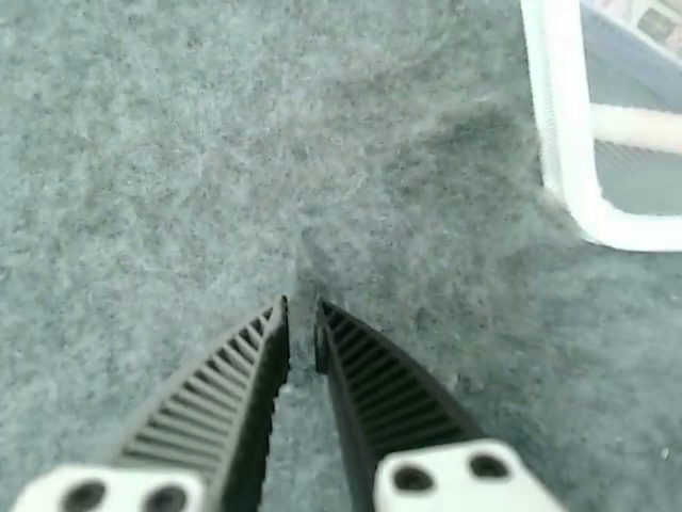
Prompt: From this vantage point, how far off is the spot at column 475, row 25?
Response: Around 17.8 cm

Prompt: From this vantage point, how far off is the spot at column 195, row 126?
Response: Around 16.8 cm

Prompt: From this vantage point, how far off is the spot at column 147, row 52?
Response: Around 17.4 cm

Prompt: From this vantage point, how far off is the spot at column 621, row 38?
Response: Around 17.3 cm

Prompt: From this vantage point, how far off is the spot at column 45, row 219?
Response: Around 16.0 cm

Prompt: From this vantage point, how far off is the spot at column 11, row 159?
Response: Around 16.5 cm

